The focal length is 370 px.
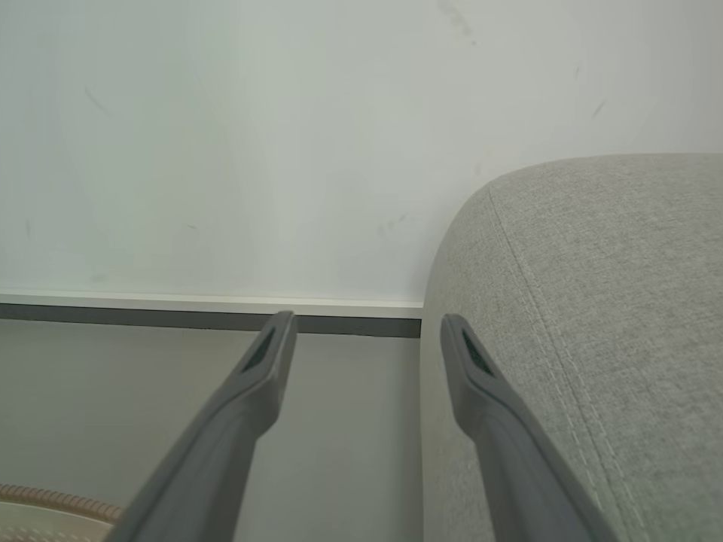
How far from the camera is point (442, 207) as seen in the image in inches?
18.99

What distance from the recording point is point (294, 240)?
1.759 feet

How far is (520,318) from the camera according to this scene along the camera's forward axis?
170 mm

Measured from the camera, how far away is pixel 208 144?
47.4 cm

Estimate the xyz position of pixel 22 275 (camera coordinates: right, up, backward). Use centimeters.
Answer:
(-59.9, -0.8, -63.7)

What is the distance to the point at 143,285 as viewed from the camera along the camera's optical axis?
61.7 centimetres

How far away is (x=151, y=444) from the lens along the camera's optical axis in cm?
45.9

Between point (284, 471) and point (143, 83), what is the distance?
49.2cm

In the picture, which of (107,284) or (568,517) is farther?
(107,284)

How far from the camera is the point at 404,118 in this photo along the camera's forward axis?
1.411ft

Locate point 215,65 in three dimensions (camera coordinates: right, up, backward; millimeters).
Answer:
(-164, 229, -424)

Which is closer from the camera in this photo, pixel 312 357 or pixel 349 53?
pixel 349 53

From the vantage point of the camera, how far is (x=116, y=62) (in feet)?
1.421

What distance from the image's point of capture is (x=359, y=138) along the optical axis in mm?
448

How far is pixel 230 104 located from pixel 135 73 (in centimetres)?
11.3

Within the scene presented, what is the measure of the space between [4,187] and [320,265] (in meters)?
0.483

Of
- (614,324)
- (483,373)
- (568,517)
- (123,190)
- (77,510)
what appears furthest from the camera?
(123,190)

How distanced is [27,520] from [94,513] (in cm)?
8.6

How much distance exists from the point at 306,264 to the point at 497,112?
32.2cm

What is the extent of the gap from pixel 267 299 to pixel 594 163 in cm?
48.1

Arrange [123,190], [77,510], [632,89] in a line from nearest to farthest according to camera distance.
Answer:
1. [77,510]
2. [632,89]
3. [123,190]

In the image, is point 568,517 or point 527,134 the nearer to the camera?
point 568,517

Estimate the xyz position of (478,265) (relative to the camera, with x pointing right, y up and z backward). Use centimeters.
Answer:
(7.4, 0.4, -23.0)
